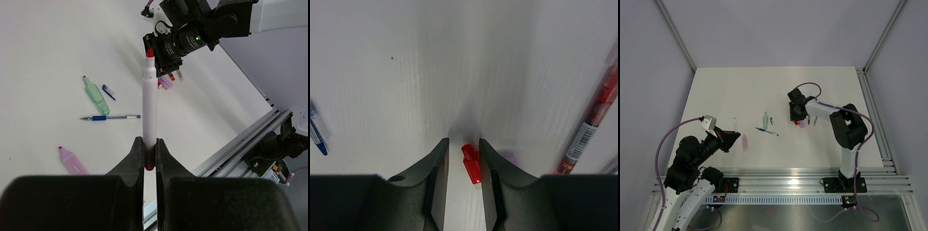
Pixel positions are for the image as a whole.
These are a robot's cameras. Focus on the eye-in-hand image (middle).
[request] How far into the scene is the red pen at pixel [595, 108], counting from the camera? Roughly is fine.
[reply] 13 centimetres.
[request] So is the red pen at pixel [595, 108] left of the fingers, or right of them?
[reply] Right.
[request] State the distance between the gripper fingertips and the blue pen at pixel [315, 129]. Roughly is fine.
[reply] 13 centimetres.
